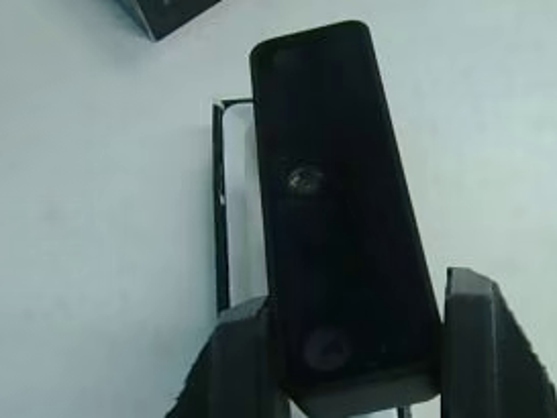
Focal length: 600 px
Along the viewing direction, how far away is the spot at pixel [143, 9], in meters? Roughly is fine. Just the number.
0.22
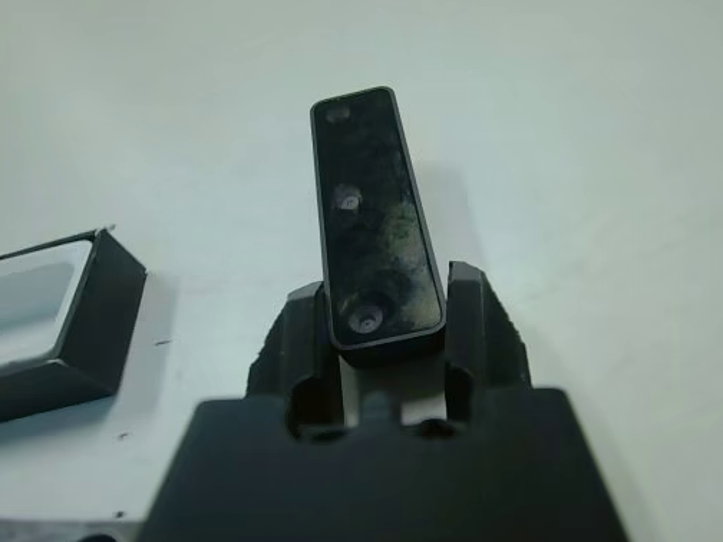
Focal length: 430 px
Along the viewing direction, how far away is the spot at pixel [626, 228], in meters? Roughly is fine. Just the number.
0.12
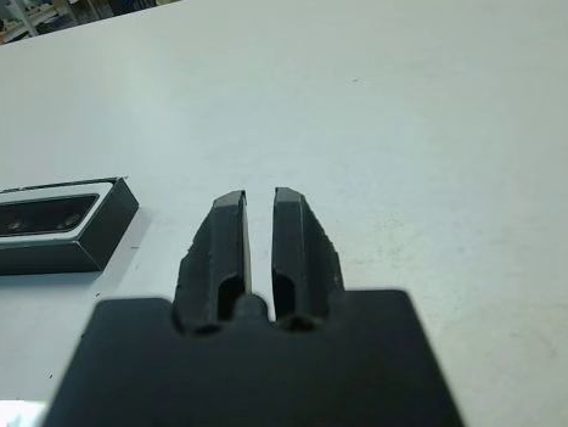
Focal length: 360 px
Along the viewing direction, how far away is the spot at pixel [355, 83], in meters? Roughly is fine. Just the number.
0.26
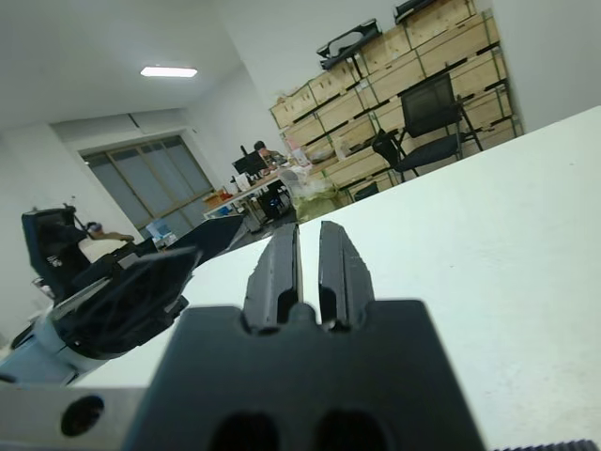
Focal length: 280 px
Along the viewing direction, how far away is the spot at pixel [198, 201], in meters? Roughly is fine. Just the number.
4.69
